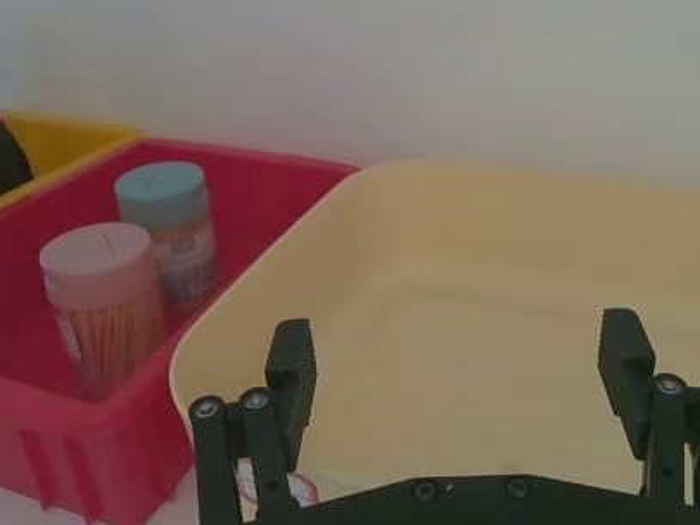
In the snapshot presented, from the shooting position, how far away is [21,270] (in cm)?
40.7

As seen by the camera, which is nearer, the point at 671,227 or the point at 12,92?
the point at 671,227

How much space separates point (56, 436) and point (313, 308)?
14.7 centimetres

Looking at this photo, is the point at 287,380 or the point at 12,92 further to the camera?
the point at 12,92

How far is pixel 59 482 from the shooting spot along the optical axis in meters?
0.284

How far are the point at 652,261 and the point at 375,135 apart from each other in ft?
0.636

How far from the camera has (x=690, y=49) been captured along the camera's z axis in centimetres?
33.2

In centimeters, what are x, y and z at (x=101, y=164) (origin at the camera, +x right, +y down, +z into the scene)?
(-15.6, -6.3, 44.7)

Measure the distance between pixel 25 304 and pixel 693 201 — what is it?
379 millimetres

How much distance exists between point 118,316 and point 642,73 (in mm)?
296

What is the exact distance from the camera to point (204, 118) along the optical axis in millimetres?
500

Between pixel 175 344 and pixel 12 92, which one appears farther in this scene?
pixel 12 92

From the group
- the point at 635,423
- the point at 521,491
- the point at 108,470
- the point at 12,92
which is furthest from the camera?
the point at 12,92

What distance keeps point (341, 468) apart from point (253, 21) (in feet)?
0.947

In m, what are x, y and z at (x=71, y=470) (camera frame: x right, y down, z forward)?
(-0.101, 0.076, 0.269)

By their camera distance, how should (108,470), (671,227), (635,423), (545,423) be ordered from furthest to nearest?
1. (671,227)
2. (545,423)
3. (108,470)
4. (635,423)

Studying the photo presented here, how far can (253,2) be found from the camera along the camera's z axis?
0.438 m

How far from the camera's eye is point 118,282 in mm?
320

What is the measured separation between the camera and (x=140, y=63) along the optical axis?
0.497 m

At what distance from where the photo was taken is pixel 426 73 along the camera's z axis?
0.413m

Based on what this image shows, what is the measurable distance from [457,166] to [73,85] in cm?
31.0

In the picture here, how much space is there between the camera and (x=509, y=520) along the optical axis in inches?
4.38

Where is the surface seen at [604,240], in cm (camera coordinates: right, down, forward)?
(14.6, -1.2, 37.8)
